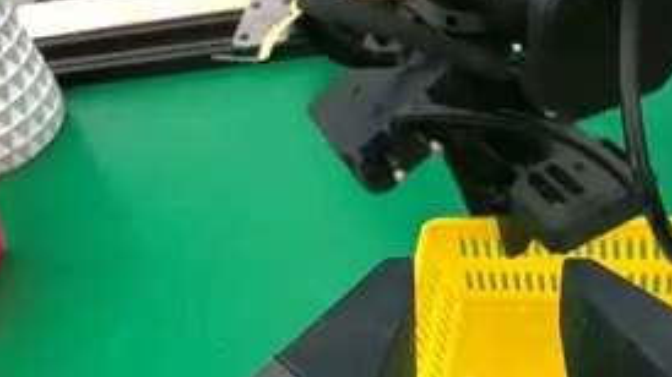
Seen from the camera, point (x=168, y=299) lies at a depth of 52.9 cm.
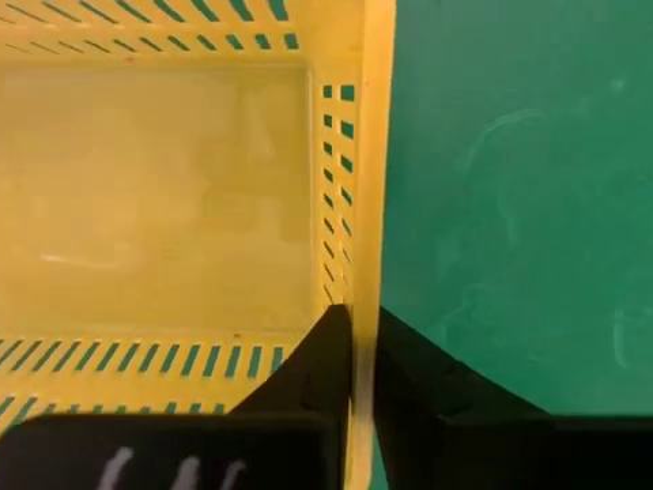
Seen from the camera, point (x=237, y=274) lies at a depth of 15.5 cm.
